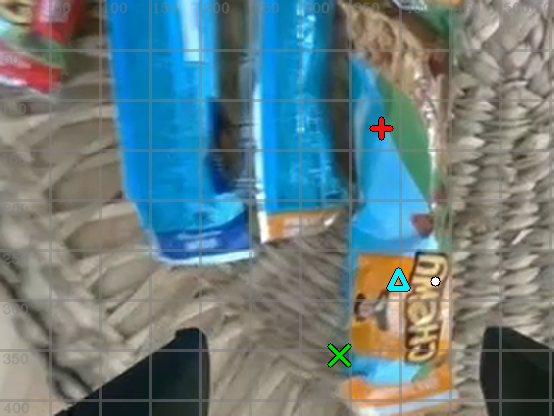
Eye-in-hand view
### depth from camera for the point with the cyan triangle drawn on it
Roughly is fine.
Roughly 17cm.

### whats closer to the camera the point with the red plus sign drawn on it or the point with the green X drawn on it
The point with the red plus sign drawn on it sits closer.

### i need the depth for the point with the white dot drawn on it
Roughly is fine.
Roughly 17cm from the viewpoint.

